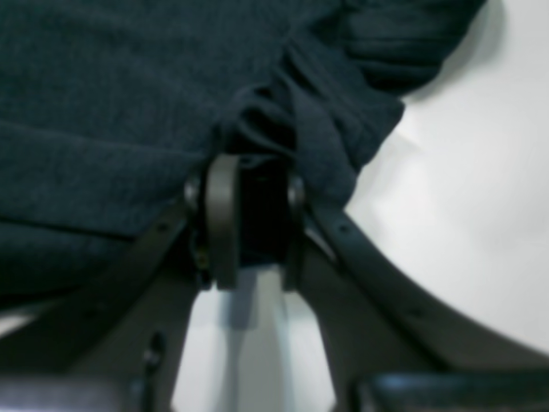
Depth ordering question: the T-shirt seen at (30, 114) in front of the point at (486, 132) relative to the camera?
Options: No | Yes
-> Yes
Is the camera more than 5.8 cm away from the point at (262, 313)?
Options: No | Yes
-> Yes
